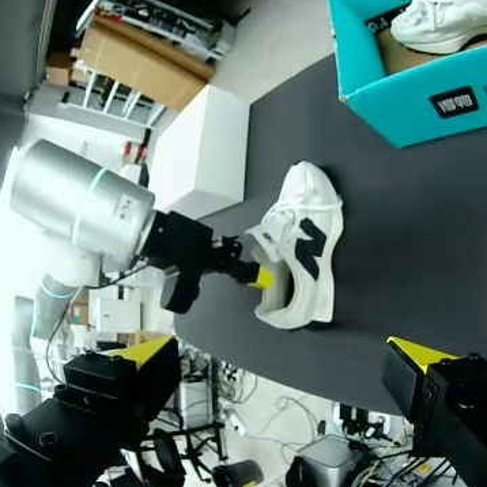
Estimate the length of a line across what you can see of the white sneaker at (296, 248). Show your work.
True size ≈ 26.8 cm
Edge pixels: (288, 170), (305, 324)
Size in the image = √((305 - 288)² + (324 - 170)²) = 155 px
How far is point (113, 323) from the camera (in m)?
3.162
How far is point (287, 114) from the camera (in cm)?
63.2
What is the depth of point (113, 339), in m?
3.591
